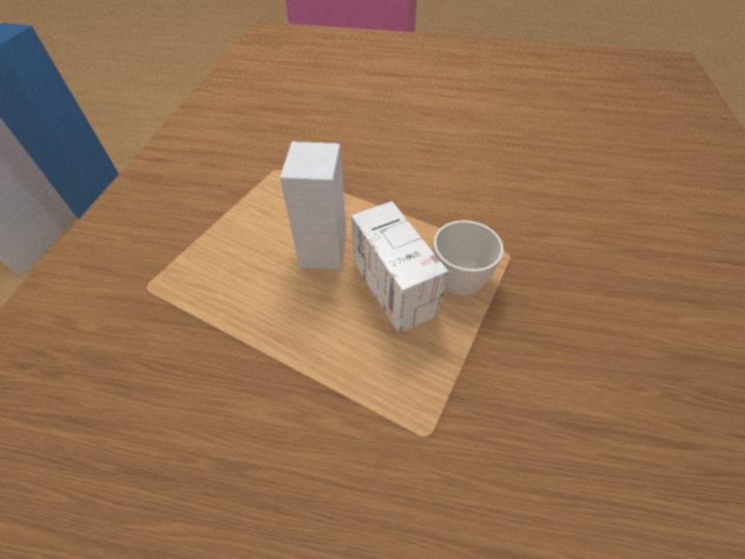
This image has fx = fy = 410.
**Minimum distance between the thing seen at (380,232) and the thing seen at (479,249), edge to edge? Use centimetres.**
1.5

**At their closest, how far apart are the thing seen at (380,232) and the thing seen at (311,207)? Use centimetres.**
1.4

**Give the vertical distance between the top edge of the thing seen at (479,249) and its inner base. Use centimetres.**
5.0

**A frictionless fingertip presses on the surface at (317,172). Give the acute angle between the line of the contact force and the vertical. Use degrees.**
0

